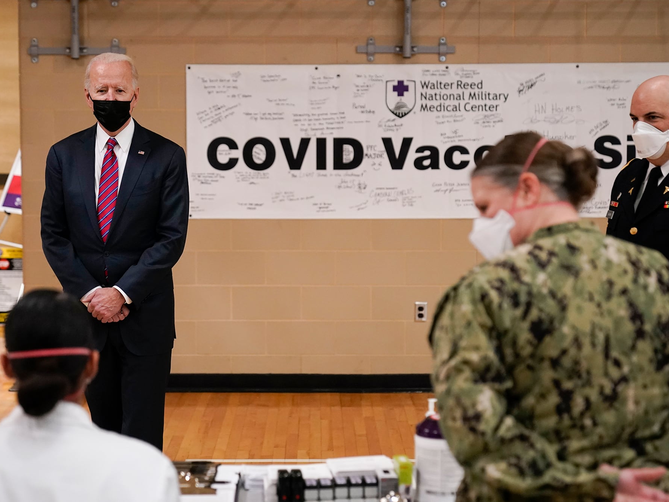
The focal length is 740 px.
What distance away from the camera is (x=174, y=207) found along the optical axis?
2611mm

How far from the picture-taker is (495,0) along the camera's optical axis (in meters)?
4.64

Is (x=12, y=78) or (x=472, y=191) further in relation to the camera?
(x=12, y=78)

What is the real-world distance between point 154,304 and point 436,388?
5.17ft

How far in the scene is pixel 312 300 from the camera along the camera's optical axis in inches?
189

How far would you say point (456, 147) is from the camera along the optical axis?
15.4ft

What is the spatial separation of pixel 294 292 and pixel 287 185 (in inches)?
27.3

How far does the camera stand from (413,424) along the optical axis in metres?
4.11

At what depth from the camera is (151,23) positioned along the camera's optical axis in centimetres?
464

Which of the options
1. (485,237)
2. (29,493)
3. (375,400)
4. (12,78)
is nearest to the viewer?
(29,493)

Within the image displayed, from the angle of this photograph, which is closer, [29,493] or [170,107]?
[29,493]

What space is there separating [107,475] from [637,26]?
4.55 metres

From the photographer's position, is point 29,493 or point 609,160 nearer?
point 29,493

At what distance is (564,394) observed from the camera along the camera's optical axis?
3.96 ft

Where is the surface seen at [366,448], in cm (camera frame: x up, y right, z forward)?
(-99, 16, 370)

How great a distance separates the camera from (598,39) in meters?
4.67

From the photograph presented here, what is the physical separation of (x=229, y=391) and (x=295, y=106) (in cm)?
188

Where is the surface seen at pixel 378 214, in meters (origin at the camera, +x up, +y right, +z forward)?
(0.23, 0.28, 4.74)

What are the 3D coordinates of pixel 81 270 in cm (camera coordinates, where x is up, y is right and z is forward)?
(-7, -86, 252)

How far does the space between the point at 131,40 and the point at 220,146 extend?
0.86 metres

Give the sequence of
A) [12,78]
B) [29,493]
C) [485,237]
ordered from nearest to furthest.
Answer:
1. [29,493]
2. [485,237]
3. [12,78]

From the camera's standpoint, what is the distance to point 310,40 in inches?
184

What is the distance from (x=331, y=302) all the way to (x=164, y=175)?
234 centimetres
